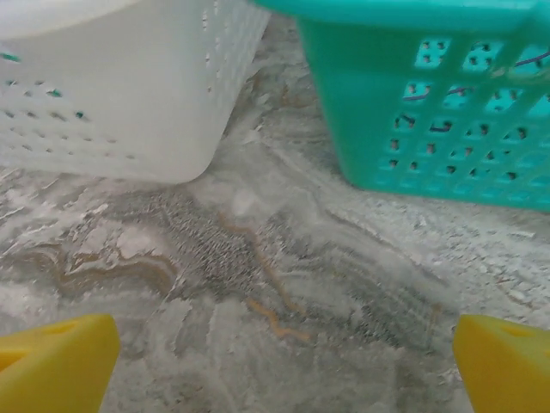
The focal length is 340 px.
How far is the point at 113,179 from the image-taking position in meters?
0.178

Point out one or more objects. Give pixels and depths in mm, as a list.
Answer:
- marble table [259,259]: 146 mm

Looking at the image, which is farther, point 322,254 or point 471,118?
point 322,254

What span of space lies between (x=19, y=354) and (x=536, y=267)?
0.172 m

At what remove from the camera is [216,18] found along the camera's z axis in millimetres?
126

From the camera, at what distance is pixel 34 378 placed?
6.6 centimetres

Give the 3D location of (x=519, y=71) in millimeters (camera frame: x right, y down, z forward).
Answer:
(56, -31, 77)

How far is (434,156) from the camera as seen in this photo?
117mm

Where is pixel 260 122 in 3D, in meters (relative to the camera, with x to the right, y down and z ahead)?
(-0.011, -0.048, 0.193)

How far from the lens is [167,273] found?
14.6 cm

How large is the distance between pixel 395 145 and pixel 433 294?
0.061m

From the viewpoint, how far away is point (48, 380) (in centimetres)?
6.9

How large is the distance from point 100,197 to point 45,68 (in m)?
0.103

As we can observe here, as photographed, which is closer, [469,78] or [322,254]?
[469,78]

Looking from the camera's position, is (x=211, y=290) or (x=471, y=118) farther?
(x=211, y=290)

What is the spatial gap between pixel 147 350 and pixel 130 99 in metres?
0.092

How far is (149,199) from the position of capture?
0.555ft

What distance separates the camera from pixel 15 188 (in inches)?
7.11
